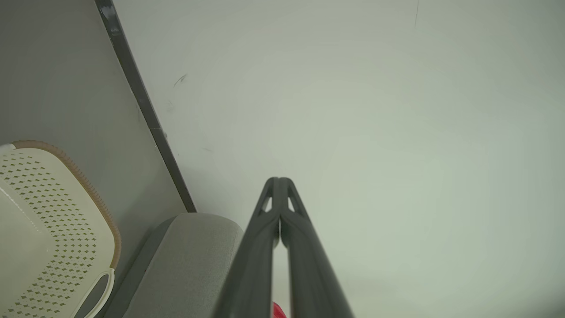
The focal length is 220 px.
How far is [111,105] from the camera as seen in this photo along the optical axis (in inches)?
25.91

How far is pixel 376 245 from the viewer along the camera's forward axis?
1.123m

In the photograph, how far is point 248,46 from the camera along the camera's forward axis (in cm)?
64.7

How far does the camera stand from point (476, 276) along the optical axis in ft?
4.041

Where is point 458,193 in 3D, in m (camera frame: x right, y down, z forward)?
(0.760, 0.168, 0.908)

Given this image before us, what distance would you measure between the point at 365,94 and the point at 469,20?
34.7 centimetres

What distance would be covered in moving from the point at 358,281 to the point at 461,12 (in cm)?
140.6

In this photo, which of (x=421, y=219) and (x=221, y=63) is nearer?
(x=221, y=63)

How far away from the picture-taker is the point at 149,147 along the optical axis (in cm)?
82.0

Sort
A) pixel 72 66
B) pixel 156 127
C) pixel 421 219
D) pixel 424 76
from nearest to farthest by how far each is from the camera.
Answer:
pixel 72 66, pixel 424 76, pixel 156 127, pixel 421 219

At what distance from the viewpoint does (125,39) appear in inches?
25.02

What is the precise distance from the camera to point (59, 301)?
1.146 feet

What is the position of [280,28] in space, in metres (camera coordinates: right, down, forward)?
(-0.004, -0.367, 0.621)

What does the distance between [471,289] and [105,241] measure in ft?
6.301

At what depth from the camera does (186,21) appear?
2.009 feet

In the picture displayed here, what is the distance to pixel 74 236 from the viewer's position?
1.343 feet

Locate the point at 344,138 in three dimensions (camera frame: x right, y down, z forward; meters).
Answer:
(0.233, -0.058, 0.801)

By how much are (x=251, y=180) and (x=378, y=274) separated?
99.2 cm

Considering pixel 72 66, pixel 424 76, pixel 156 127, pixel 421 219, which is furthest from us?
pixel 421 219

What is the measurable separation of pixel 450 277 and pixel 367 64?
139.0 centimetres

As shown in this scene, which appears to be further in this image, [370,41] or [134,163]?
[134,163]

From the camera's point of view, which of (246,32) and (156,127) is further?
(156,127)

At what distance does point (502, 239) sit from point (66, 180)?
172.0 centimetres
